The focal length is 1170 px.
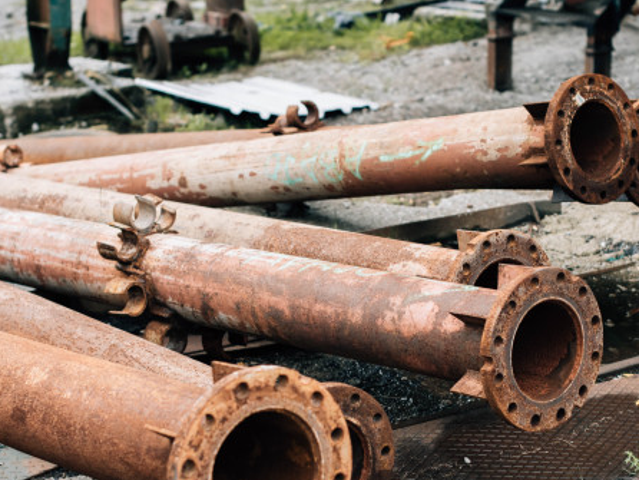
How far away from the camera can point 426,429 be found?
400 centimetres

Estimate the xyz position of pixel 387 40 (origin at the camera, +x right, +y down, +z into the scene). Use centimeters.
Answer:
(63, -182, 1083)

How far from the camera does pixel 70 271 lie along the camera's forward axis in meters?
4.10

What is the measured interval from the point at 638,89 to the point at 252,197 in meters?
4.92

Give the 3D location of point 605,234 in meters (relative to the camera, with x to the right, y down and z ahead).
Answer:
(1.43, -0.03, 5.82)

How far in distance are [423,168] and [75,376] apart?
1880mm

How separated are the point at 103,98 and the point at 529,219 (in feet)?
10.9

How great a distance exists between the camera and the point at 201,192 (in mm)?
5039

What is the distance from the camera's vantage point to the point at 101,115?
26.9 ft

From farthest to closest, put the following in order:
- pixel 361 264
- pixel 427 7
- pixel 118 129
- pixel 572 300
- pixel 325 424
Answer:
pixel 427 7
pixel 118 129
pixel 361 264
pixel 572 300
pixel 325 424

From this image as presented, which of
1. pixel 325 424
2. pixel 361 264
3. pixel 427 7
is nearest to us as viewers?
pixel 325 424

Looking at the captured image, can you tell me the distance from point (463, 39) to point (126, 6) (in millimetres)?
4124

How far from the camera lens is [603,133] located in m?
4.22

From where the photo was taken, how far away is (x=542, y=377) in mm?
3253

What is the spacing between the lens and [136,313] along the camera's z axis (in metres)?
3.90

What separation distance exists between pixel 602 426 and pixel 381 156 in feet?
4.27

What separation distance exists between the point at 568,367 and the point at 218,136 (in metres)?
2.91

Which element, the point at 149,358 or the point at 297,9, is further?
the point at 297,9

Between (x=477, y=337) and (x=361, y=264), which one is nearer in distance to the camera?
(x=477, y=337)

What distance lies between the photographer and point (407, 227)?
557 centimetres

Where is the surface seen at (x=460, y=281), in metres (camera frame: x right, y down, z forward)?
(0.43, 0.13, 3.52)

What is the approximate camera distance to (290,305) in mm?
3501

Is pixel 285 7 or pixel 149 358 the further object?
pixel 285 7
